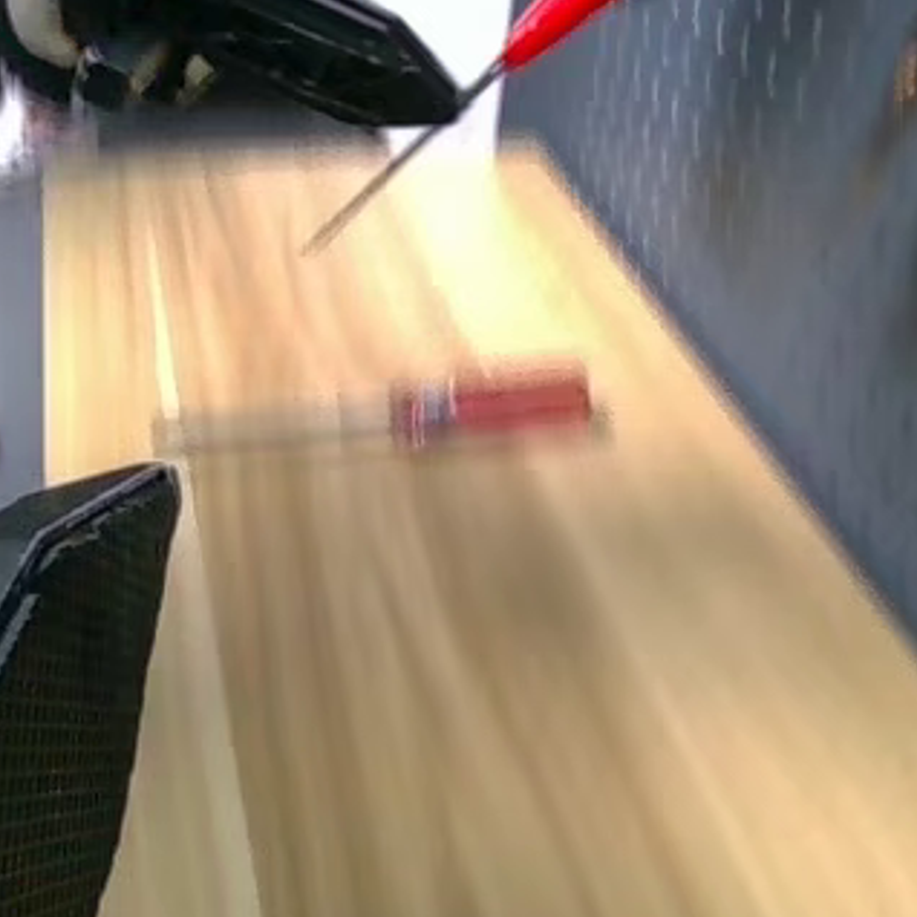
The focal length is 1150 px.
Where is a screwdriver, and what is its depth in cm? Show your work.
Pixel: (494, 402)
Opposite edges: (159, 448), (591, 392)
Size in pixels = sqrt((591 - 159)^2 + (448 - 392)^2) = 436 px
Actual size: about 18.2 cm
Depth = focal length * actual size / size in pixels = 1150 * 18.2 / 436 = 48.0 cm
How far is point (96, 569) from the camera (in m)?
0.08
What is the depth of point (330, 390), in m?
0.49
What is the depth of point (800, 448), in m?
0.48
